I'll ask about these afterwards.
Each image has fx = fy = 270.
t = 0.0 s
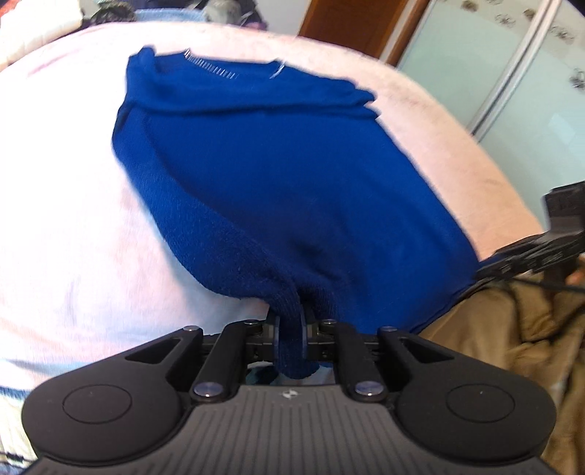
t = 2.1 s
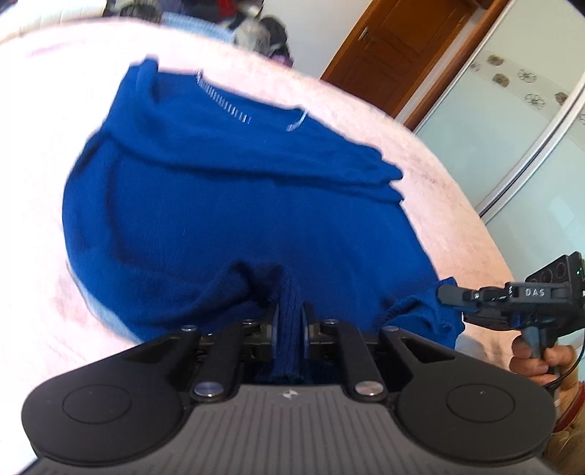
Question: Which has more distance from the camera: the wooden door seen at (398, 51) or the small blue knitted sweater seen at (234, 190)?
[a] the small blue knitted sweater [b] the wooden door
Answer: b

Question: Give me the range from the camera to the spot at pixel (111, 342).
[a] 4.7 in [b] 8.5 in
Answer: a

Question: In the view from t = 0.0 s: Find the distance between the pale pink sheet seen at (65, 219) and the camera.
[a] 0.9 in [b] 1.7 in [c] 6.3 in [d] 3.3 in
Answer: c

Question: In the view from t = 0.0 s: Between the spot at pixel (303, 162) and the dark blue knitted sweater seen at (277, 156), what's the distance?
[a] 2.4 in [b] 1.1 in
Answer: b

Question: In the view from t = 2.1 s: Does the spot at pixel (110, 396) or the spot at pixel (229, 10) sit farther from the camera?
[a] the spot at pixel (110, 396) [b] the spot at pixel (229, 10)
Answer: b

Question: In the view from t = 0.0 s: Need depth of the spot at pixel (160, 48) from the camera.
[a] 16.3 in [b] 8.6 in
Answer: a

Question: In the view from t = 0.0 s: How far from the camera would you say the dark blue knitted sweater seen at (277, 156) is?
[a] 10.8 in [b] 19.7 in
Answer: a

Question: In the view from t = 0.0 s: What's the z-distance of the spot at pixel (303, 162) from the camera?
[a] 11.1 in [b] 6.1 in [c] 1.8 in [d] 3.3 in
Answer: a

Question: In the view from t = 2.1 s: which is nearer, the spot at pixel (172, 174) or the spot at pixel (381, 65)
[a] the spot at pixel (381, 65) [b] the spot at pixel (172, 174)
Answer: b

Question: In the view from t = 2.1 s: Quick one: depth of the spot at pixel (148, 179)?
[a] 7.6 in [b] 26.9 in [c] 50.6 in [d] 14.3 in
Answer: a

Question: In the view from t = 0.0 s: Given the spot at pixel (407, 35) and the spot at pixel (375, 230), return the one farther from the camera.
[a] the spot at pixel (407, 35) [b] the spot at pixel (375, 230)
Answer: a

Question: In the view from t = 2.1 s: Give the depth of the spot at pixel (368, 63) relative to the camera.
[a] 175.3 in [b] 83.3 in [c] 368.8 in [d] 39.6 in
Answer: b

